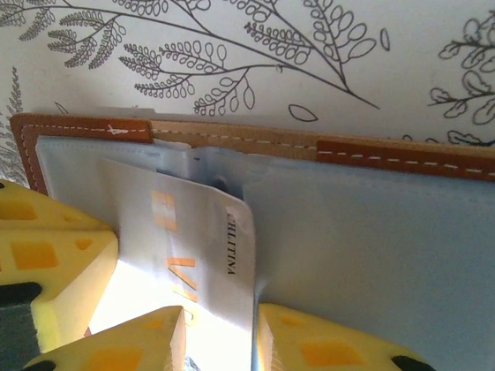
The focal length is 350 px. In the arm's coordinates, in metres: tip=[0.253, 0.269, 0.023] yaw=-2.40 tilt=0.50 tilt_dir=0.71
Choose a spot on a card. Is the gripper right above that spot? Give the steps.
Card: at (189, 233)
Where the gripper would land: (226, 312)
Gap right in the image ≈ -0.011 m
Gap up in the image ≈ 0.022 m
Image right, in the arm's axes = (cos(yaw), sin(yaw)) = (cos(-2.40), sin(-2.40)) = (-0.737, -0.675)
Image up, in the arm's axes = (-sin(yaw), cos(yaw)) = (0.675, -0.737)
Move = gap right × image right + gap up × image up = -0.011 × (-0.737, -0.675) + 0.022 × (0.675, -0.737) = (0.023, -0.009) m
Target = tip + move = (0.253, 0.269) + (0.023, -0.009) = (0.276, 0.260) m
Length of the move = √(0.023² + (-0.009)²) = 0.025 m
Lined up (within 0.02 m)? 0.025 ≥ 0.02, so no
